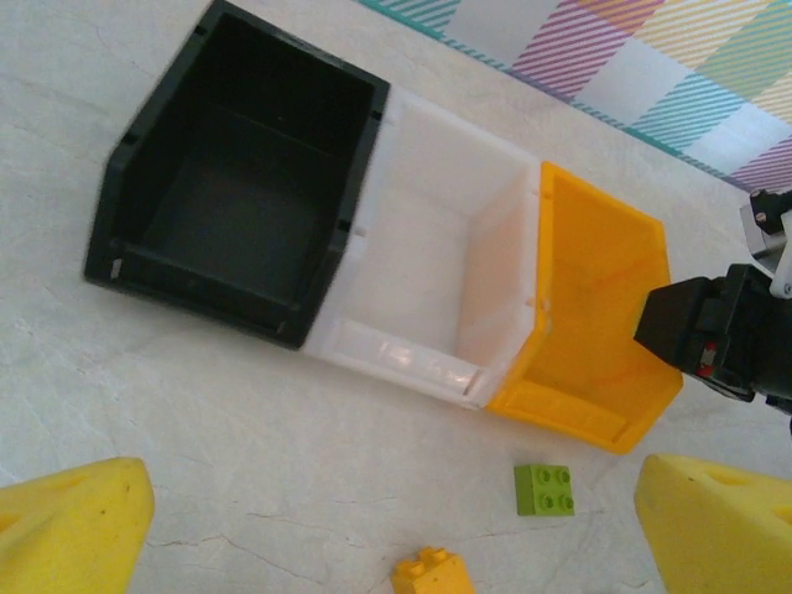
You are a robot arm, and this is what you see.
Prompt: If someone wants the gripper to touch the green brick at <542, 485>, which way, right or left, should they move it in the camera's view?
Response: right

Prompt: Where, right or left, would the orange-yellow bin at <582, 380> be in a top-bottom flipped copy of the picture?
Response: right

